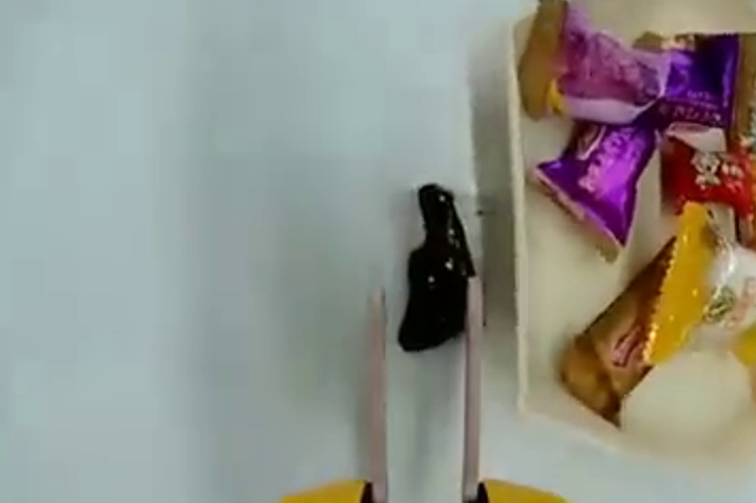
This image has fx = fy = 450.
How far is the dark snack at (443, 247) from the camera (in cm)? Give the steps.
Actual span ≈ 4.9 cm
Edge pixels: (430, 347), (451, 193)
Apparent span = √((451 − 430)² + (347 − 193)²) = 155 px
Distance from the camera = focal length × actual span ÷ apparent span = 450 × 4.9 ÷ 155 = 14.2 cm
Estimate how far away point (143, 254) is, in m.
0.135
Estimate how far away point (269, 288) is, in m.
0.142
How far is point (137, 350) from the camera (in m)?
0.136
